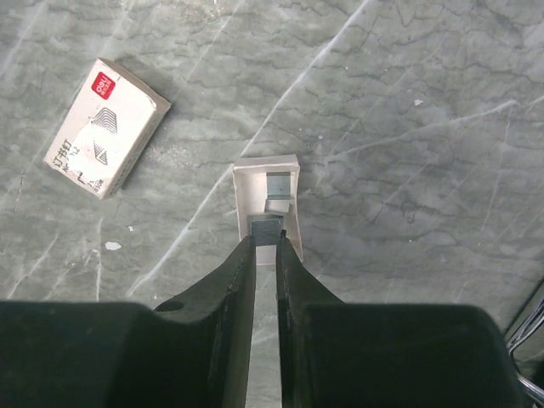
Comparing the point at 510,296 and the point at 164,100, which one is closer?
the point at 164,100

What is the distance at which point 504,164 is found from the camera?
168 millimetres

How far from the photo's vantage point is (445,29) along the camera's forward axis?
14.6cm

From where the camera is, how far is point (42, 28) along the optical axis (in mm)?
142

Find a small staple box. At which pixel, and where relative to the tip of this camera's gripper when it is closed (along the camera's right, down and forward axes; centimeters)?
[106, 127], offset (-6.7, -5.0, -1.0)

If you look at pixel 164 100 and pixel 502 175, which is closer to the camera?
pixel 164 100

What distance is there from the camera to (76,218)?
0.566 feet

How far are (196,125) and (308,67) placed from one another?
0.191 feet

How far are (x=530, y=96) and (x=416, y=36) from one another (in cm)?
6.4

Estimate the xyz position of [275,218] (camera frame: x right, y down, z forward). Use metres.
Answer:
(-0.001, 0.008, 0.168)

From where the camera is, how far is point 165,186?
0.168 metres

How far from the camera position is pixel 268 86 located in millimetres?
152

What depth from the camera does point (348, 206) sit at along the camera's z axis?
174 mm

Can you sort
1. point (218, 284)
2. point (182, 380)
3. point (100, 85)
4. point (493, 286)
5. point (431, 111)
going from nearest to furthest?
point (182, 380), point (218, 284), point (100, 85), point (431, 111), point (493, 286)

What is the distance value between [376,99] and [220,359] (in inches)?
5.24

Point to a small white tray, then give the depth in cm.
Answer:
(242,195), 16.6 cm

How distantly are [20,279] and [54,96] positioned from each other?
0.106 metres

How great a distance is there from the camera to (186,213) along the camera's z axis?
6.83 inches

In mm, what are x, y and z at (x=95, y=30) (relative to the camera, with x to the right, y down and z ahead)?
(-79, -74, 142)
